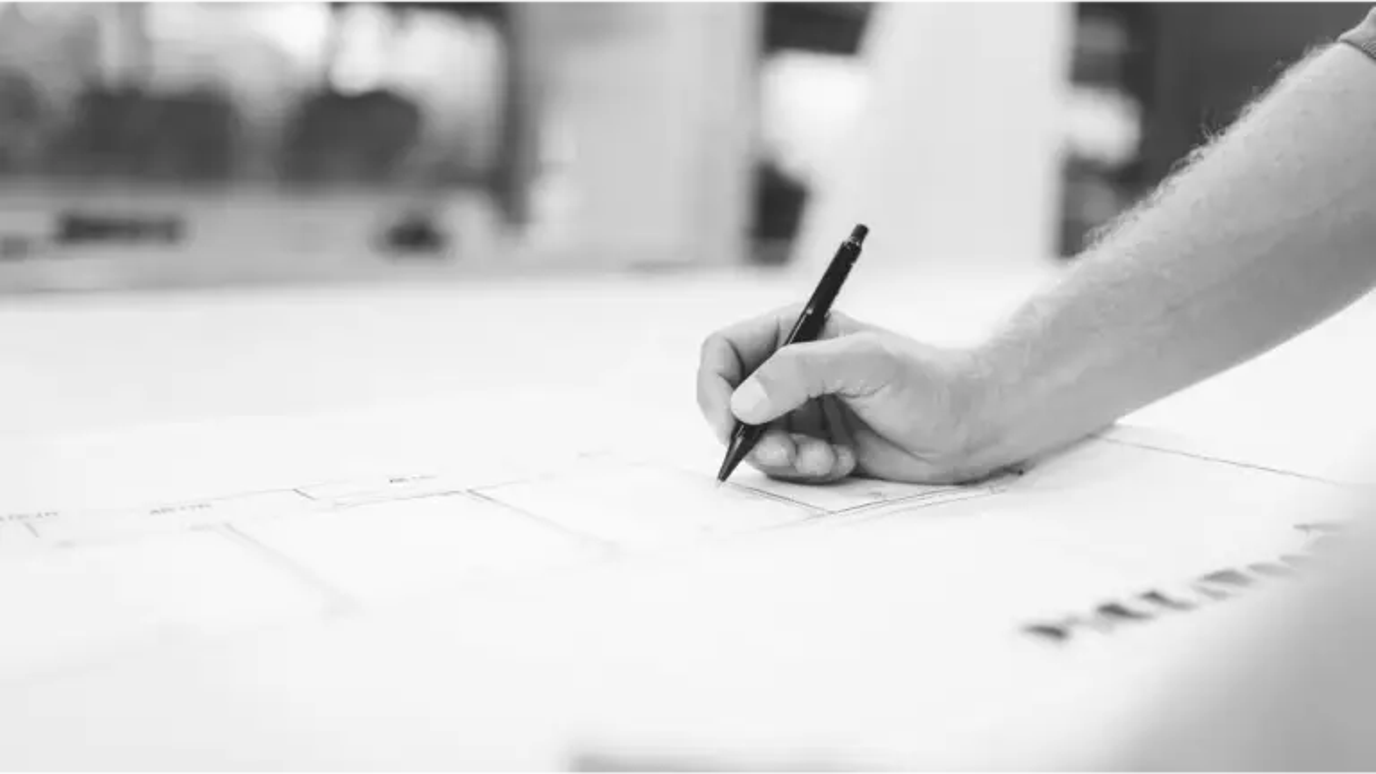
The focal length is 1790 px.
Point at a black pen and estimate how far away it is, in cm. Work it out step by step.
Pixel: (801, 335)
Edges: (721, 481), (864, 226)
Apparent span = √((864 − 721)² + (481 − 226)²) = 292 px
Real span ≈ 13.0 cm
Depth = focal length × real span / apparent span = 1790 × 13.0 / 292 = 79.7 cm
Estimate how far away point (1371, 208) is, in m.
0.784
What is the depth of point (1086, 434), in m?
0.816
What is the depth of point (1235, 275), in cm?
79.2
